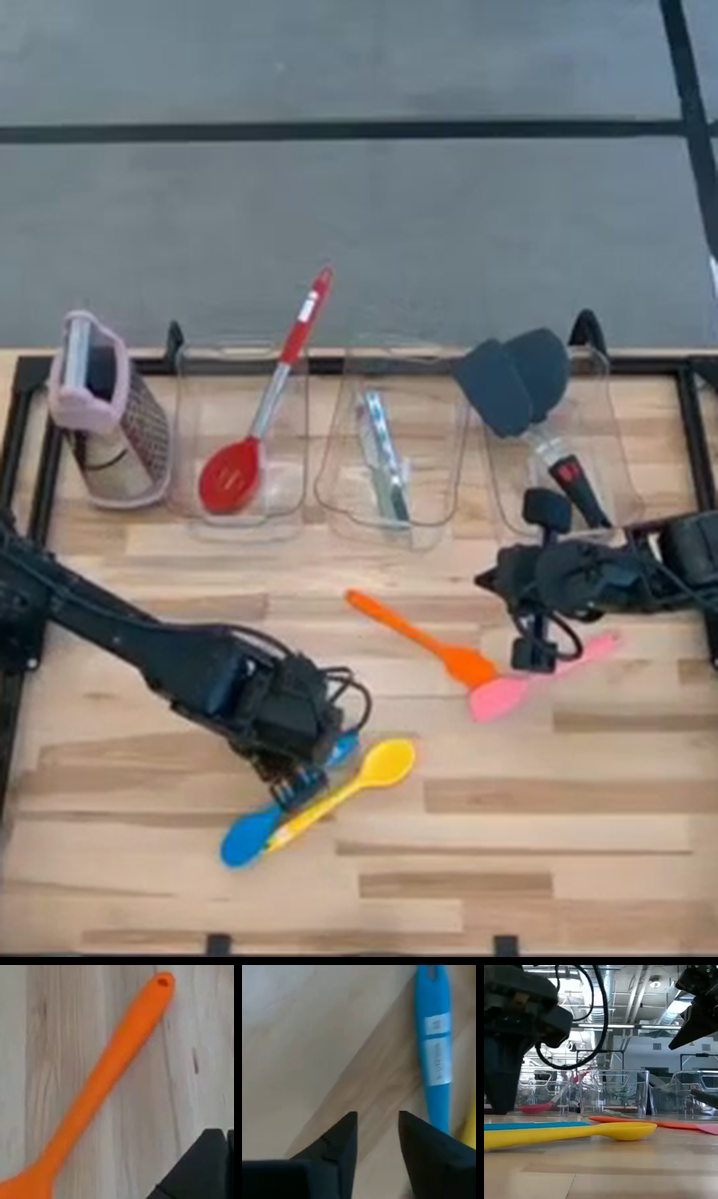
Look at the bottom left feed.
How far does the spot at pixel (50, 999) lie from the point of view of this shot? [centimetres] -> 27.5 cm from the camera.
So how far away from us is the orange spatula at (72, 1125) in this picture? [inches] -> It's 9.6 in away.
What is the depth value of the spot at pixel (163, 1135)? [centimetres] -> Depth: 24.9 cm.
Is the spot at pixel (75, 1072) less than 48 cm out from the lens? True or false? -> True
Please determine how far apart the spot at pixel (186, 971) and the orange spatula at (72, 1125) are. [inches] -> Straight line: 4.9 in.
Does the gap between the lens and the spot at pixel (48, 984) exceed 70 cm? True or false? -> False
